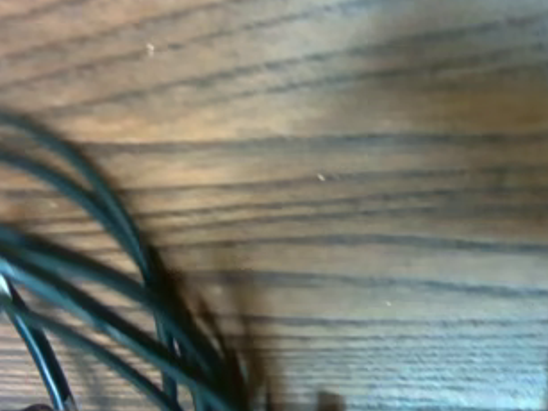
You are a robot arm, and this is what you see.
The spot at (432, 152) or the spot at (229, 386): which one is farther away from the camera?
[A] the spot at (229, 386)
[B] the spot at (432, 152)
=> [A] the spot at (229, 386)
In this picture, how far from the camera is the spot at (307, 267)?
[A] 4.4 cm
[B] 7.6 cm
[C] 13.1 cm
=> [C] 13.1 cm
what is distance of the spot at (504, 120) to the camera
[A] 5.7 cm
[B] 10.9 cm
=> [B] 10.9 cm
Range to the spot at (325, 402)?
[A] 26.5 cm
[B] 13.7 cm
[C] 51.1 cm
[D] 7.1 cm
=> [B] 13.7 cm
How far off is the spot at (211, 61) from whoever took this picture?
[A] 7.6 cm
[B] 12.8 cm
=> [B] 12.8 cm
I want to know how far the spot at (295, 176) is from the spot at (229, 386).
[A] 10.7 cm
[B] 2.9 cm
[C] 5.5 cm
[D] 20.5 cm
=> [C] 5.5 cm
